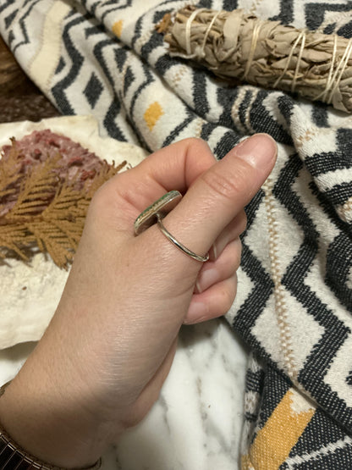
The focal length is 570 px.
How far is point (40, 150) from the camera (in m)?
0.24
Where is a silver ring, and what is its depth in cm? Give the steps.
Pixel: (178, 242)
Edges: (156, 218), (205, 262)
Size in pixels = sqrt((205 - 156)^2 + (262 - 218)^2) = 66 px
Actual size: about 1.9 cm
Depth = focal length * actual size / size in pixels = 570 * 1.9 / 66 = 16.4 cm
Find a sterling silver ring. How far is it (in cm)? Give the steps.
Pixel: (158, 217)
Edges: (151, 204), (201, 262)
Size in pixels = sqrt((201 - 151)^2 + (262 - 204)^2) = 77 px
Actual size: about 2.3 cm
Depth = focal length * actual size / size in pixels = 570 * 2.3 / 77 = 17.0 cm
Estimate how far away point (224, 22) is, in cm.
22.9
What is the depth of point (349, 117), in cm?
23.1
